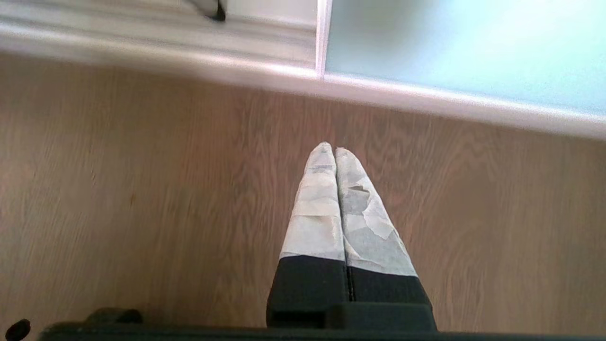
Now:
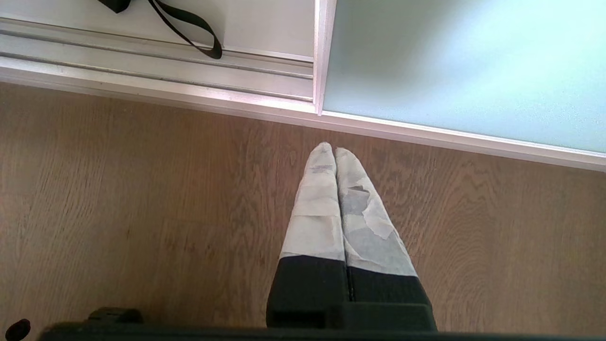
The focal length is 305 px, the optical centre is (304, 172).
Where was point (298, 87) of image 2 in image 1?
[300, 49]
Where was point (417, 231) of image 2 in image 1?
[419, 197]
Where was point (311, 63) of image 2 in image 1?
[314, 25]
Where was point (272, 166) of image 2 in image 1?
[275, 133]
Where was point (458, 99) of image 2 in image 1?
[460, 48]
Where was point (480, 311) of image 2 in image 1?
[481, 275]
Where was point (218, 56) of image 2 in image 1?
[222, 19]
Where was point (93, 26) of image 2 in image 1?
out of view
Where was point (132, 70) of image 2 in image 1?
[136, 35]
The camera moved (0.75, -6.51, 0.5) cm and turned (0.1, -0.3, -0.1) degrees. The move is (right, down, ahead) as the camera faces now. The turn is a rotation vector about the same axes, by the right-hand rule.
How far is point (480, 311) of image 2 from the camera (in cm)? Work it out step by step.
Same point in image 1: (481, 275)
Lens distortion: small
With the camera's turn undone = (481, 275) rotated by (-0.1, 0.3, 0.1) degrees = (483, 276)
Parallax in y = 276 − 311 = -35 px
Pixels from centre = 276 − 172 = 104 px
Depth = (focal length × move down − pixels from centre × move ahead) / parallax = (305 × (-6.51) − 104 × 0.5) / (-35) = (-1985.55 − 52) / (-35) = -2037.55 / (-35) = 58.2 cm
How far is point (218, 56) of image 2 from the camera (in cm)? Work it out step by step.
Same point in image 1: (222, 19)
Lens distortion: small
With the camera's turn undone = (222, 19) rotated by (-0.1, 0.3, 0.1) degrees = (224, 20)
Parallax in y = 20 − 56 = -36 px
Pixels from centre = 20 − 172 = -152 px
Depth = (focal length × move down − pixels from centre × move ahead) / parallax = (305 × (-6.51) − (-152) × 0.5) / (-36) = (-1985.55 − (-76)) / (-36) = -1909.55 / (-36) = 53.0 cm
